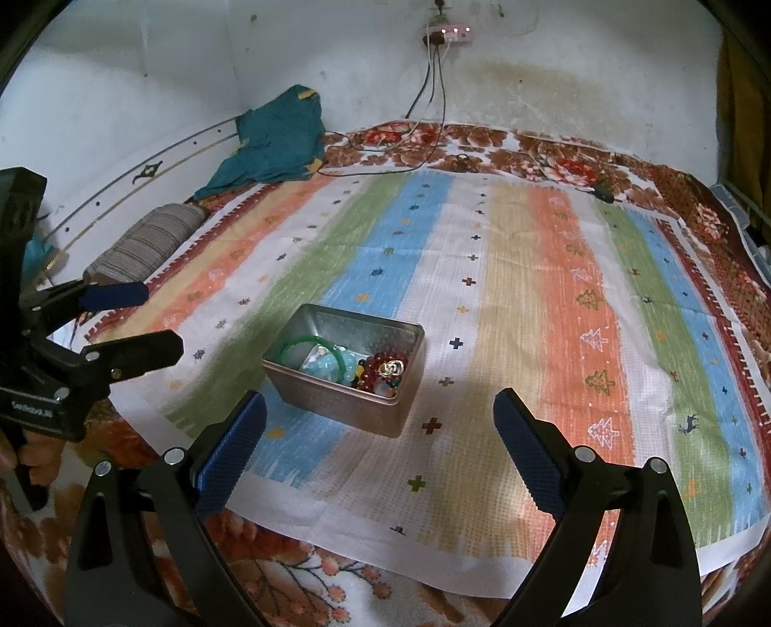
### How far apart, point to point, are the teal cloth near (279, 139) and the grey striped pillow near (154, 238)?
About 566 millimeters

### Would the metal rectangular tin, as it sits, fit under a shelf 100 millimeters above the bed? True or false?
True

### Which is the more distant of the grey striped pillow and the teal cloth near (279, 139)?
The teal cloth

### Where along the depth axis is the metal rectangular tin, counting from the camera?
About 323 millimeters

